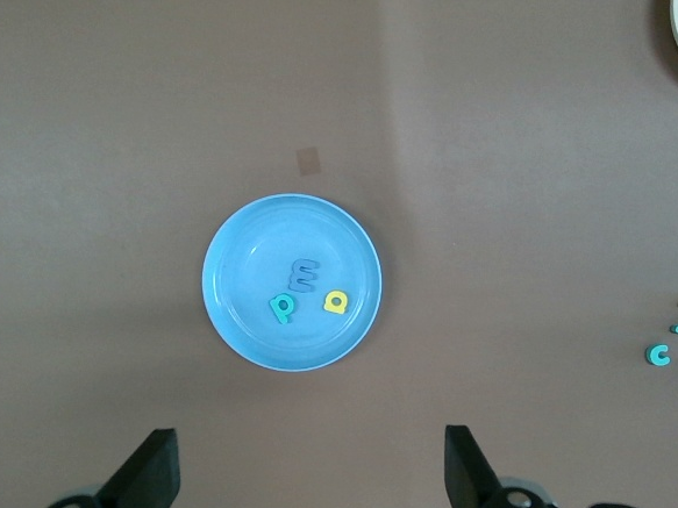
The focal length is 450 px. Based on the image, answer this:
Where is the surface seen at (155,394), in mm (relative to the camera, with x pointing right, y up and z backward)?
(-220, -169, -534)

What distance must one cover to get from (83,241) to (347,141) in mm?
327

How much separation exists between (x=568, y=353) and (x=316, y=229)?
1.077 feet

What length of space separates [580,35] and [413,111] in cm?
20.2

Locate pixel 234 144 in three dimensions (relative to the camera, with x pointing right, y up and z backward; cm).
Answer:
(-11.8, 12.3, -51.3)

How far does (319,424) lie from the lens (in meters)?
0.533

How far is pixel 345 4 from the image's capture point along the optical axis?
50.2 cm

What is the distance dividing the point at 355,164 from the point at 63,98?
33.9 centimetres

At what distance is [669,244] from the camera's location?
20.20 inches

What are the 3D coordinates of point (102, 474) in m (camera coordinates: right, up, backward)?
(-0.290, -0.271, -0.543)

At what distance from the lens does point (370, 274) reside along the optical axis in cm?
50.7

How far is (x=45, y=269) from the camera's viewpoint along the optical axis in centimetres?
52.6

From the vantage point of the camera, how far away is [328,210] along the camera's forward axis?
50.1 centimetres

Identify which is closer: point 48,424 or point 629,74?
point 629,74

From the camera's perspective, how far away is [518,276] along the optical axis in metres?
0.518

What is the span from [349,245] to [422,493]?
314 millimetres

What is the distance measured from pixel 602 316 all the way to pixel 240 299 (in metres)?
0.423

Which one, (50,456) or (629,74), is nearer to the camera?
(629,74)

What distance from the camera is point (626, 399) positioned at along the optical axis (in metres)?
0.525

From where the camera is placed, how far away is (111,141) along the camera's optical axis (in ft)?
1.689
